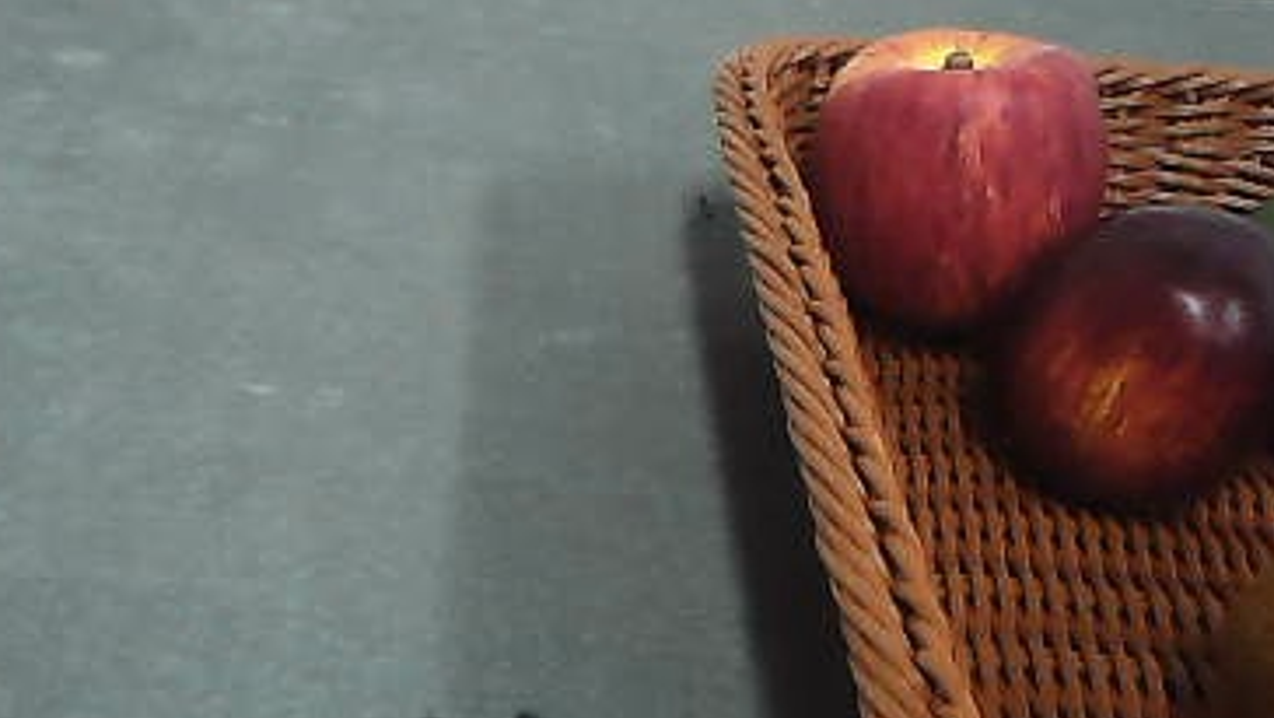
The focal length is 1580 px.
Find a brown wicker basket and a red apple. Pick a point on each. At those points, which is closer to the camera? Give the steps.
Brown wicker basket: at (1027, 628), depth ≈ 31.2 cm
Red apple: at (957, 162), depth ≈ 36.2 cm
Comparison: 31.2 < 36.2
Closer: brown wicker basket
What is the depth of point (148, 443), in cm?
35.4
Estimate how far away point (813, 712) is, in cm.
30.0
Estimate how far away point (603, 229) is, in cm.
46.2
